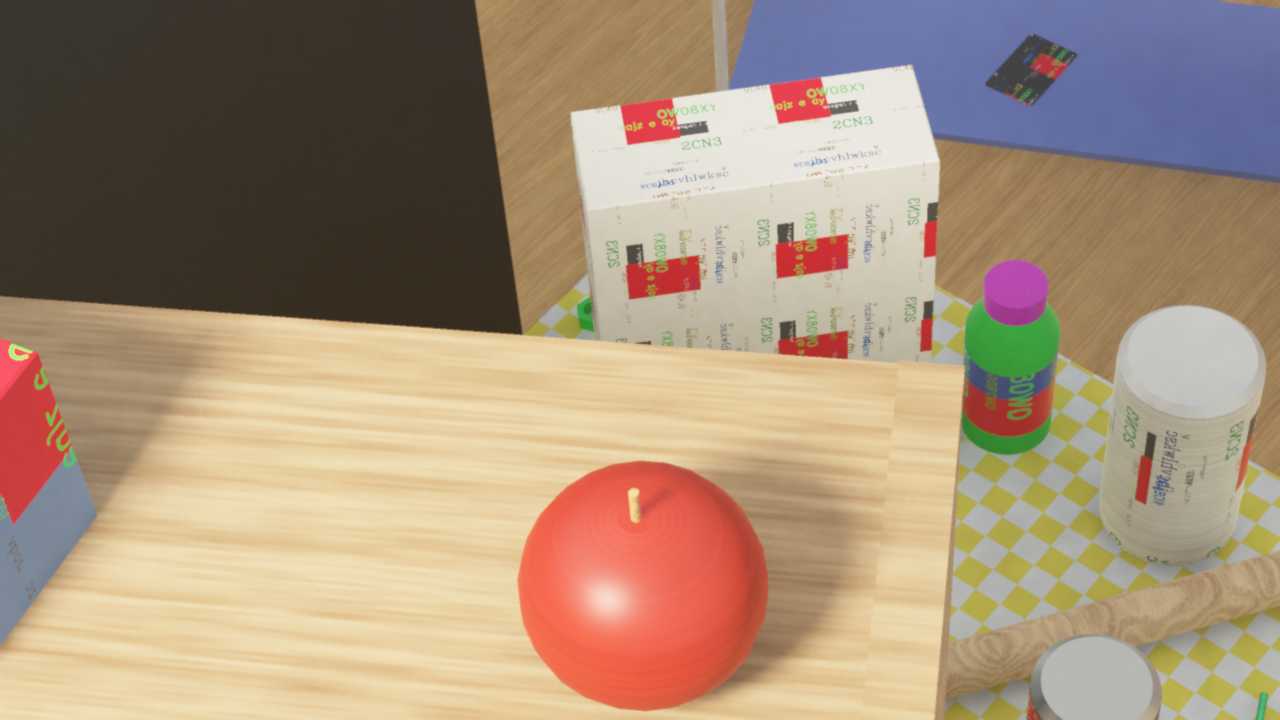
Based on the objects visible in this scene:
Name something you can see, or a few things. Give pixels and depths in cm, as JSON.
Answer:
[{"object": "bottle", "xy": [1010, 361], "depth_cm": 127.9}]

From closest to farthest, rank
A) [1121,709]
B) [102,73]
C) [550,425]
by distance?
1. [550,425]
2. [1121,709]
3. [102,73]

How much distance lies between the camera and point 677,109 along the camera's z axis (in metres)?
1.20

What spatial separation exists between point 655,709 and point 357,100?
0.90 meters

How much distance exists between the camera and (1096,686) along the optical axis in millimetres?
1092

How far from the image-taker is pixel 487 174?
1653 millimetres

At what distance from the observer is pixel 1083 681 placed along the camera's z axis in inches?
43.06

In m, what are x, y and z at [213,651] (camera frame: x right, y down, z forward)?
(-0.108, 0.074, 0.683)

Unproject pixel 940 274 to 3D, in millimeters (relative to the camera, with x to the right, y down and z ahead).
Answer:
(276, -79, 2476)

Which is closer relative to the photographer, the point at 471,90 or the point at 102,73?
the point at 102,73

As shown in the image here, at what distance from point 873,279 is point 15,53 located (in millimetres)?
417

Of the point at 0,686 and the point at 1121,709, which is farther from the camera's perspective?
the point at 1121,709

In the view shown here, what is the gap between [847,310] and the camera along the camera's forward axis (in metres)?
1.25

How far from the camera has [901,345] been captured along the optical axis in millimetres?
1270

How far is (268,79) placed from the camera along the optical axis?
143.3 cm

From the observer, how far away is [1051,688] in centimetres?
109.3

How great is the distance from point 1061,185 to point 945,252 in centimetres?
13.9

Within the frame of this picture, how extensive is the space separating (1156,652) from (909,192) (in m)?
0.25
